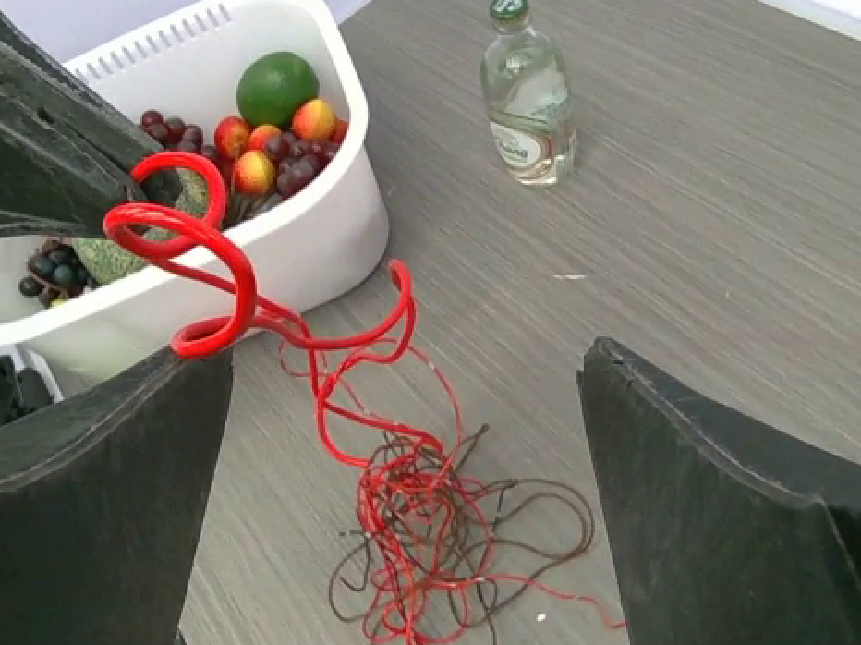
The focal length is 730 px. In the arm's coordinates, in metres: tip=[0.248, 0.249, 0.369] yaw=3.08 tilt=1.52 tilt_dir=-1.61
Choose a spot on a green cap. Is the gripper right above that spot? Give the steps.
Green cap: at (510, 8)
Where the gripper would land: (571, 635)
Offset right in the picture: about 0.019 m, after correcting for the viewing angle (in raw pixels, the point is left of the landing spot)
Offset up in the picture: about 0.348 m
Picture right, in the arm's axes = (cos(yaw), sin(yaw)) = (cos(3.08), sin(3.08)) = (-0.998, 0.062)
Picture up, in the arm's axes = (-sin(yaw), cos(yaw)) = (-0.062, -0.998)
Move = offset right * picture right + offset up * picture up = 0.019 * (-0.998, 0.062) + 0.348 * (-0.062, -0.998) = (-0.041, -0.346) m
Target = tip + move = (0.248, 0.249) + (-0.041, -0.346) = (0.207, -0.097) m
Distance to move = sqrt((-0.041)^2 + (-0.346)^2) = 0.348 m
Lined up (within 0.02 m)? 0.348 >= 0.02, so no
